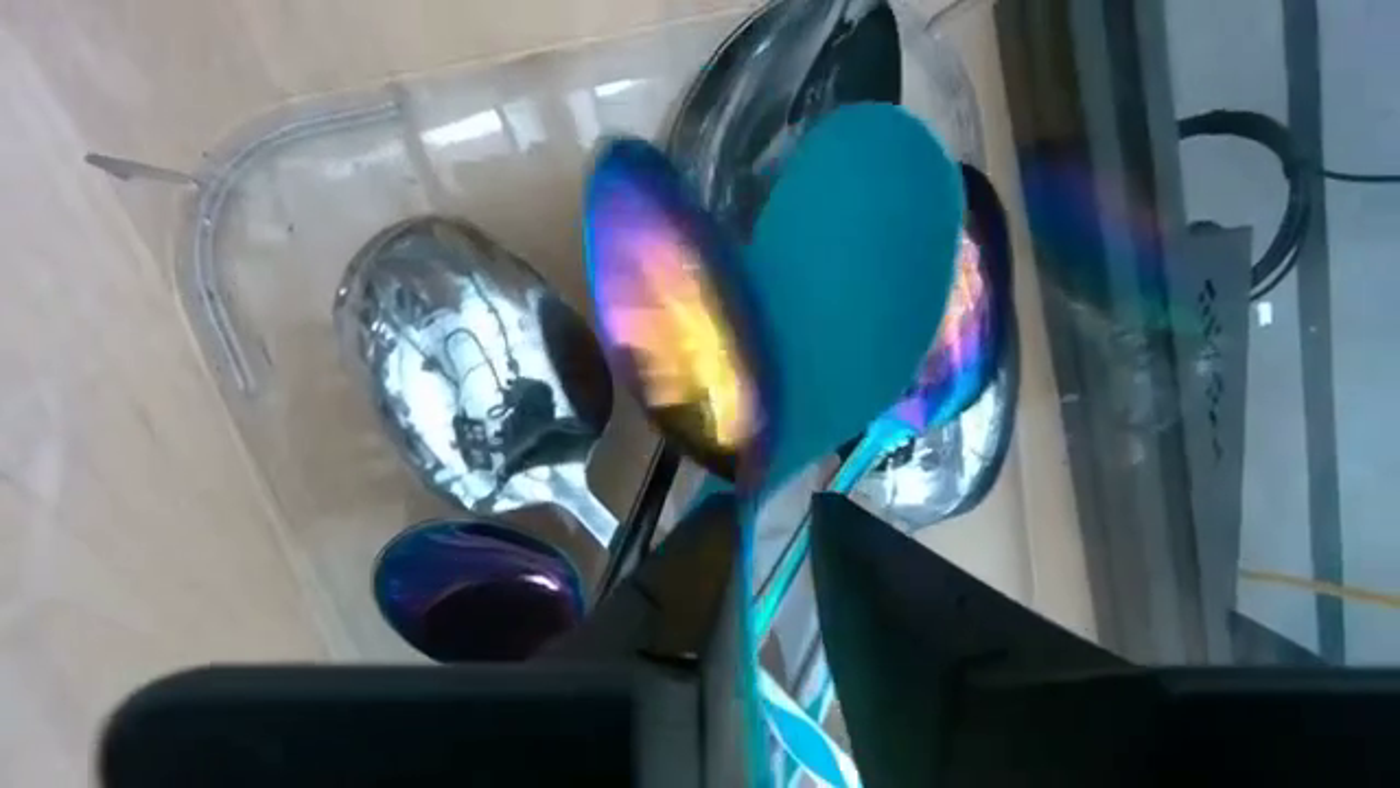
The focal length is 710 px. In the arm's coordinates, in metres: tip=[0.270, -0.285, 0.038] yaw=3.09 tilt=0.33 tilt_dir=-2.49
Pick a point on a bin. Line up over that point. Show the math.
Bin: pixel (219, 241)
Spot straight below the gripper: (711, 462)
Gap right in the picture ≈ -0.085 m
Gap up in the picture ≈ 0.043 m
Picture right, in the arm's axes = (cos(yaw), sin(yaw)) = (cos(3.09), sin(3.09)) = (-0.999, 0.052)
Picture up, in the arm's axes = (-sin(yaw), cos(yaw)) = (-0.052, -0.999)
Move = gap right * picture right + gap up * picture up = -0.085 * (-0.999, 0.052) + 0.043 * (-0.052, -0.999) = (0.083, -0.047) m
New position = tip + move = (0.270, -0.285) + (0.083, -0.047) = (0.353, -0.332) m
Length of the move = sqrt(0.083^2 + (-0.047)^2) = 0.095 m
Lined up to begin with (within 0.02 m)? 0.095 >= 0.02, so no
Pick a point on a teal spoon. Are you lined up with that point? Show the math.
Teal spoon: pixel (852, 241)
Spot straight below the gripper: (711, 462)
Gap right in the picture ≈ 0.008 m
Gap up in the picture ≈ 0.041 m
Picture right, in the arm's axes = (cos(yaw), sin(yaw)) = (cos(3.09), sin(3.09)) = (-0.999, 0.052)
Picture up, in the arm's axes = (-sin(yaw), cos(yaw)) = (-0.052, -0.999)
Move = gap right * picture right + gap up * picture up = 0.008 * (-0.999, 0.052) + 0.041 * (-0.052, -0.999) = (-0.010, -0.041) m
New position = tip + move = (0.270, -0.285) + (-0.010, -0.041) = (0.260, -0.326) m
Length of the move = sqrt((-0.010)^2 + (-0.041)^2) = 0.042 m
Lined up (within 0.02 m)? 0.042 >= 0.02, so no
